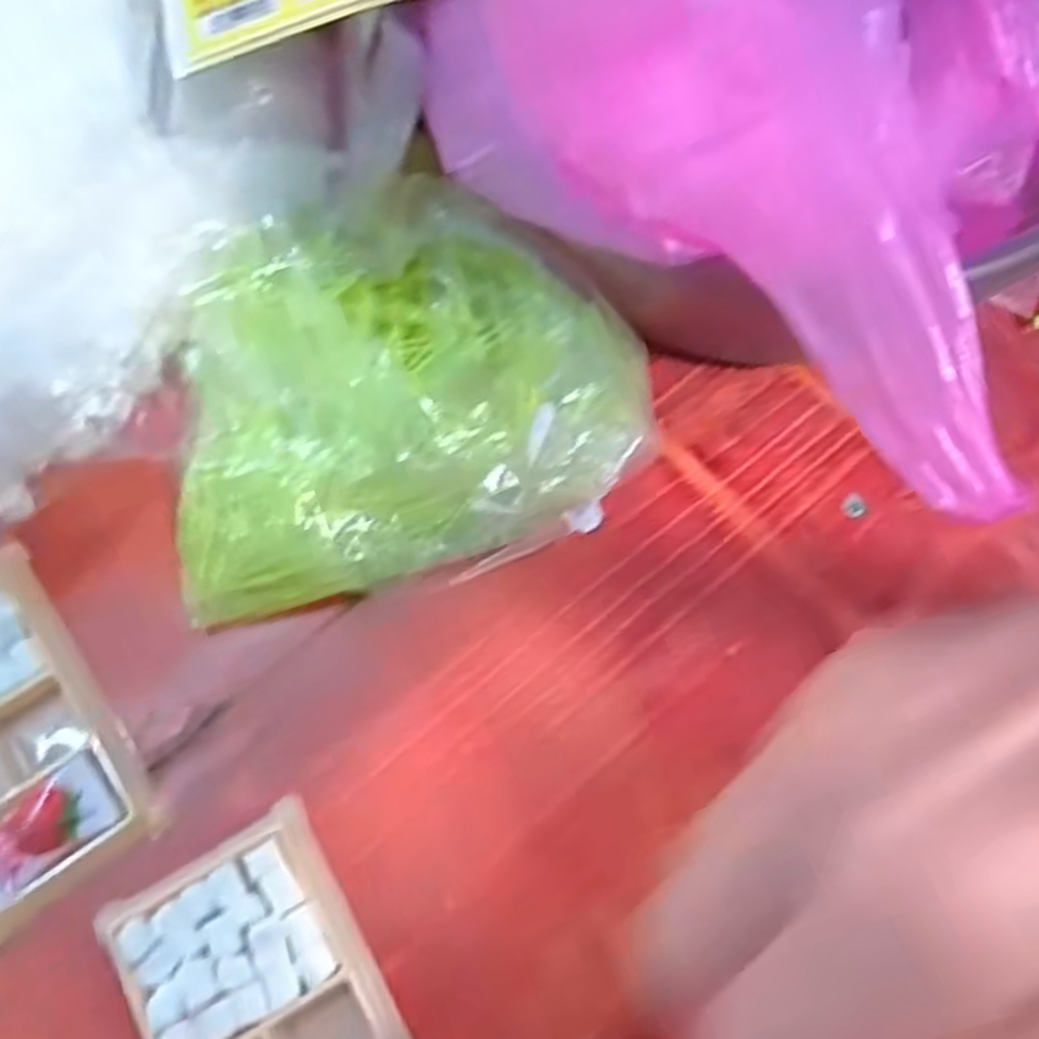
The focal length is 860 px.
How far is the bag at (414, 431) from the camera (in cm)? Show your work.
Edge pixels: (189, 407), (653, 407)
Real size ~ 19.4 cm
Size in the image = 653 - 189 = 464 px
Depth = focal length * real size / size in the image = 860 * 19.4 / 464 = 36.0 cm
